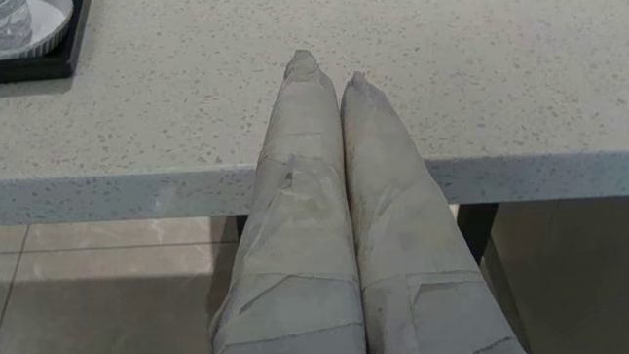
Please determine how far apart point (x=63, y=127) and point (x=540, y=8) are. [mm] 331 millimetres
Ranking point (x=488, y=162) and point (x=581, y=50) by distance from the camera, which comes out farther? point (x=581, y=50)
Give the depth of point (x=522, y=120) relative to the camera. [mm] 369 millimetres
